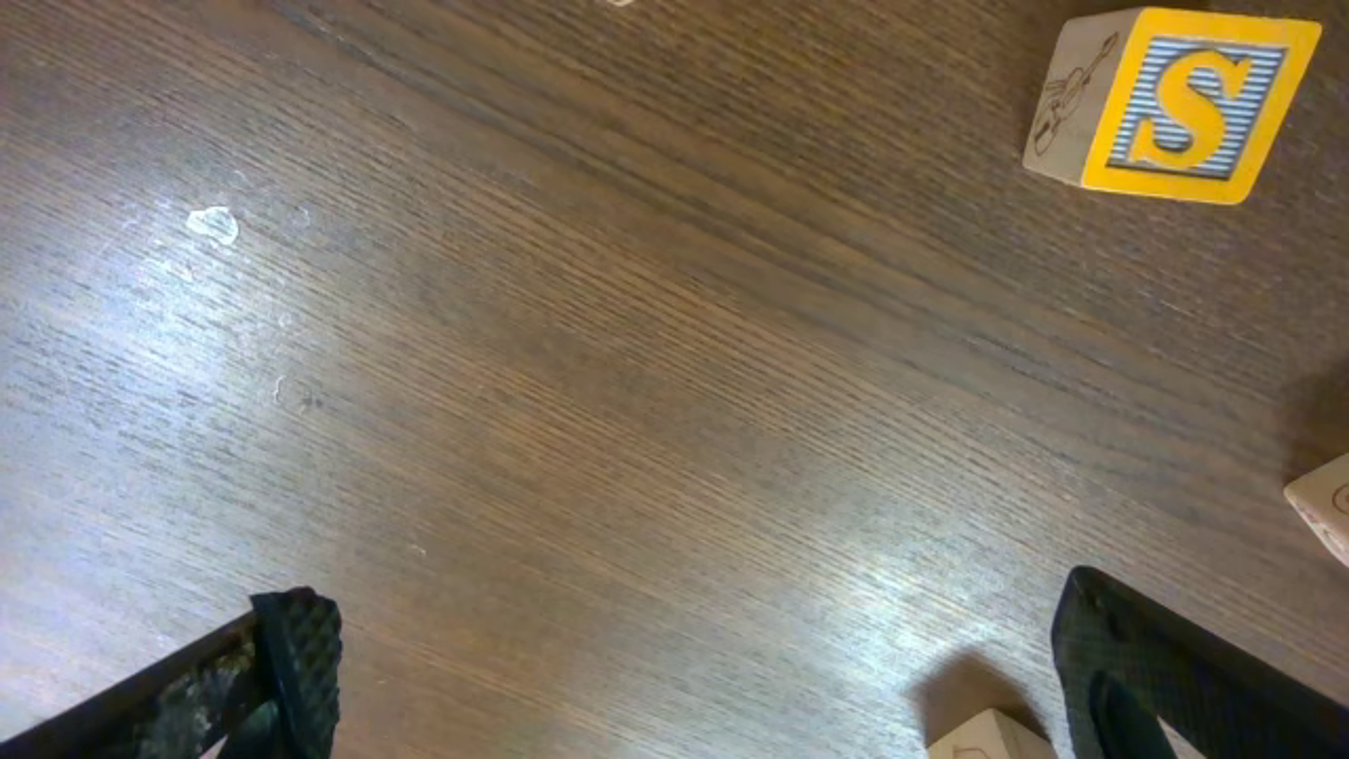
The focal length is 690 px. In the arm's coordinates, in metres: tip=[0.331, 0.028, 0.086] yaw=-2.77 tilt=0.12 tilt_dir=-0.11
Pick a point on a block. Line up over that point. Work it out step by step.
Block: pixel (1172, 83)
Going straight down, the gripper lands at: (712, 369)
Error right in the picture ~ 0.080 m
Error up in the picture ~ 0.071 m
Picture right, in the arm's axes = (cos(yaw), sin(yaw)) = (cos(-2.77), sin(-2.77)) = (-0.932, -0.363)
Picture up, in the arm's axes = (-sin(yaw), cos(yaw)) = (0.363, -0.932)
Move = error right * picture right + error up * picture up = 0.080 * (-0.932, -0.363) + 0.071 * (0.363, -0.932) = (-0.049, -0.095) m
Target = tip + move = (0.331, 0.028) + (-0.049, -0.095) = (0.282, -0.067) m
Distance to move = sqrt((-0.049)**2 + (-0.095)**2) = 0.107 m
Lined up already (within 0.02 m)? 0.107 >= 0.02, so no
